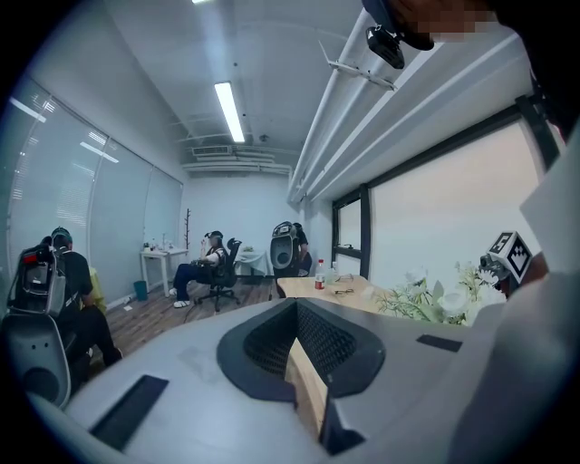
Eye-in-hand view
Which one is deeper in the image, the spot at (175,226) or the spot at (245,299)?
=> the spot at (175,226)
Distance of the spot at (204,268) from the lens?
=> roughly 1.78 m
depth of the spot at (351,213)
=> roughly 2.01 m
